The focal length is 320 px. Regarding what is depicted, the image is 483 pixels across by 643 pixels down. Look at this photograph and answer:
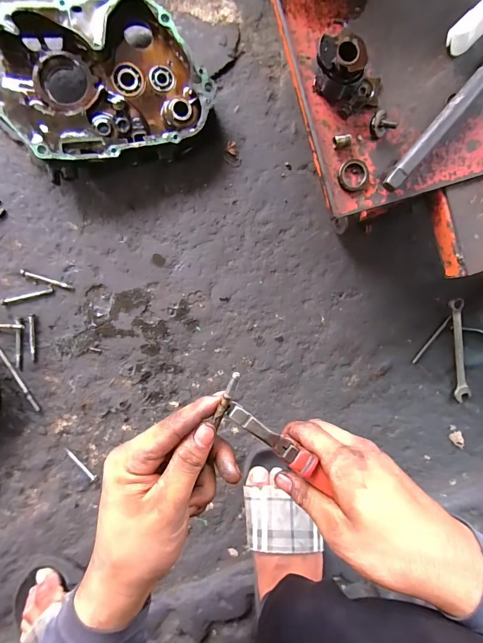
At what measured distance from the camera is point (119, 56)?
0.40 metres

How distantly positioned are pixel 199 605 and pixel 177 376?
325 mm

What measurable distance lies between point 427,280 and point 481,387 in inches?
7.47

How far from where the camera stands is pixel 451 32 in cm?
27.3

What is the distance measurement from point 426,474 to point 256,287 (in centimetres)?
38.5

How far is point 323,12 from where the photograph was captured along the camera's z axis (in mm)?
275

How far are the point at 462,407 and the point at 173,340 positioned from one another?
0.45 metres

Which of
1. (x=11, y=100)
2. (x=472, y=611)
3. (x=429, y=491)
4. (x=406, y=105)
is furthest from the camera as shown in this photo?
(x=429, y=491)

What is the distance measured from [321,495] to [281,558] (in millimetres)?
240

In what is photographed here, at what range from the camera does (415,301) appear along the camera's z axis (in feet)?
1.56

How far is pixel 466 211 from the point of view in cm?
30.4

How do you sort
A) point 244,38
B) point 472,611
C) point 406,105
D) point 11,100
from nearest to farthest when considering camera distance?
1. point 472,611
2. point 406,105
3. point 11,100
4. point 244,38

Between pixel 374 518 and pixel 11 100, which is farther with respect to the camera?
pixel 11 100

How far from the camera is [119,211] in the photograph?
436 millimetres

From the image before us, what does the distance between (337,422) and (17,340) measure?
1.543ft

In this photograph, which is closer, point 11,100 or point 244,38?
point 11,100

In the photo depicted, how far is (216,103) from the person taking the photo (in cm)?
43.5

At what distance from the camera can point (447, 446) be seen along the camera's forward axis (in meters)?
0.49

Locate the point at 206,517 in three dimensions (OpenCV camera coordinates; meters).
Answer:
(-0.052, 0.290, 0.470)

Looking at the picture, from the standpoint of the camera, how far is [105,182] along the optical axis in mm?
429

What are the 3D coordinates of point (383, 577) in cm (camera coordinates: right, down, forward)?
(8.8, 15.9, 19.8)

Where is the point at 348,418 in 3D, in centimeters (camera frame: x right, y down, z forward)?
(16.1, 14.6, 47.8)

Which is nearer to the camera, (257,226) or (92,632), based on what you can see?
(92,632)
